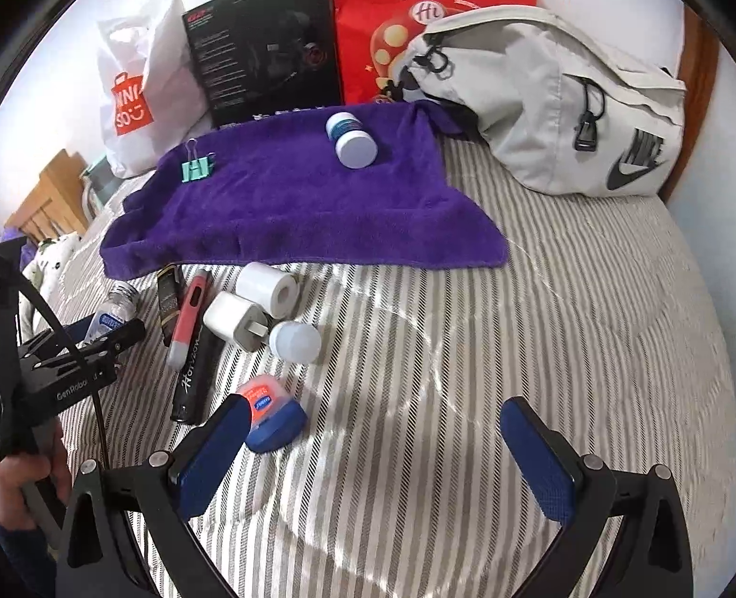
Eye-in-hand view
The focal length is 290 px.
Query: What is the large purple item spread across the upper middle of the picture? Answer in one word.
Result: Towel
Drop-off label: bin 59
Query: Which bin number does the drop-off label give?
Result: The label gives bin 59.
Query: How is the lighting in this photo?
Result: The scene is brightly and fairly evenly lit, so the objects are easy to see.
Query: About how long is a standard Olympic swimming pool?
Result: 50 metres
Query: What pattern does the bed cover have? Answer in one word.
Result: Stripes
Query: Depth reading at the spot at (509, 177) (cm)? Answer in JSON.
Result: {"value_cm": 25.0}
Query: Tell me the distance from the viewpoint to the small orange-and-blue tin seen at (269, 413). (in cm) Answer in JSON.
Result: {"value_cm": 13.0}
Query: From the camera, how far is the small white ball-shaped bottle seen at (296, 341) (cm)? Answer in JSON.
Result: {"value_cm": 14.8}
